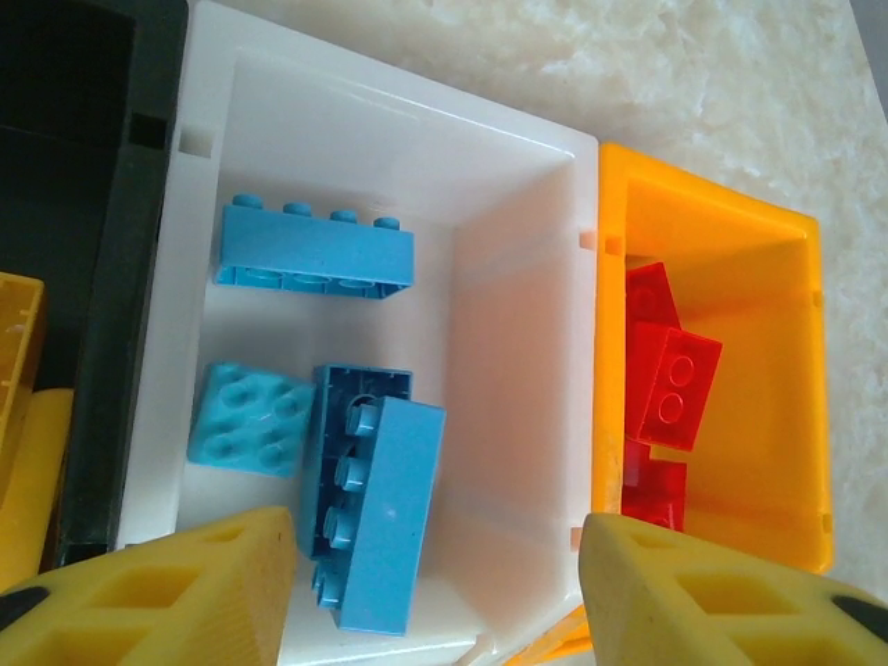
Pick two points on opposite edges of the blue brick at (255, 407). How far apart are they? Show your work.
Real span ≈ 3.1 cm
Edges: (240, 469), (264, 372)
Span in pixels = √((264 - 240)² + (469 - 372)²) = 100 px
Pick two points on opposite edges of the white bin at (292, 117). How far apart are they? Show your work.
Real span ≈ 11.9 cm
Edges: (149, 319), (592, 380)
Span in pixels = √((592 - 149)² + (380 - 319)²) = 447 px
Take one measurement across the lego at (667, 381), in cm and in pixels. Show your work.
Real span ≈ 4.6 cm
Edges: (654, 440), (679, 331)
Span in pixels = √((679 - 654)² + (440 - 331)²) = 112 px
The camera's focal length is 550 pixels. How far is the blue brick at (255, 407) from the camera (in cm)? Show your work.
Distance from the camera = focal length · real span / span in pixels = 550 · 3.1 / 100 = 17.1 cm
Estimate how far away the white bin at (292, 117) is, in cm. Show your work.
Distance from the camera = focal length · real span / span in pixels = 550 · 11.9 / 447 = 14.6 cm
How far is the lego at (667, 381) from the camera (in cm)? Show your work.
Distance from the camera = focal length · real span / span in pixels = 550 · 4.6 / 112 = 22.6 cm
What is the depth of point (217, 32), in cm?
12.5
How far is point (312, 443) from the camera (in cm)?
18.2
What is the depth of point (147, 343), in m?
0.11
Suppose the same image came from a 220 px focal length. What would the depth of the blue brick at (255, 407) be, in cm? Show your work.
Distance from the camera = focal length · real span / span in pixels = 220 · 3.1 / 100 = 6.8 cm
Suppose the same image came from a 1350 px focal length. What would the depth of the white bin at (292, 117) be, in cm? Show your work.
Distance from the camera = focal length · real span / span in pixels = 1350 · 11.9 / 447 = 35.9 cm
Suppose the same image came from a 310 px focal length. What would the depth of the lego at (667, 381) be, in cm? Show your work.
Distance from the camera = focal length · real span / span in pixels = 310 · 4.6 / 112 = 12.7 cm
